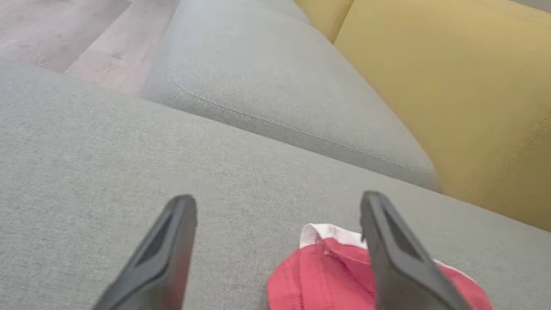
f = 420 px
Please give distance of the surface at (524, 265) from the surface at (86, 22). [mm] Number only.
1764
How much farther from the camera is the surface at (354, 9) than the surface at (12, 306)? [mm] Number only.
1391
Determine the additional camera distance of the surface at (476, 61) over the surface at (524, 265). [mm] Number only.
414
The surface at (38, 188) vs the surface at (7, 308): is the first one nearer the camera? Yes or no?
No.
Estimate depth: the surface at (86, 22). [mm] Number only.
1713
